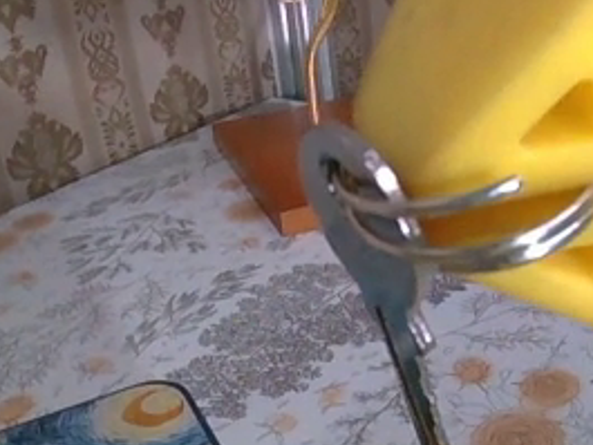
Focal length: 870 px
The point at (195, 235) lies at roughly 59 cm from the camera.
As the crow flies, the point at (231, 121) to the point at (137, 25) is 11 cm.
In camera coordinates, the point at (184, 439) has a depth of 27 cm.
Measured point to point, the point at (184, 439) and the point at (361, 403) are 14 cm apart.
In this image, the depth of the point at (231, 121) is roughly 76 cm.
Of the point at (361, 403) and the point at (137, 25), the camera is closer to the point at (361, 403).
The camera sees the point at (139, 425) at a depth of 28 cm.
The camera is separated from the point at (399, 146) by 6 cm.
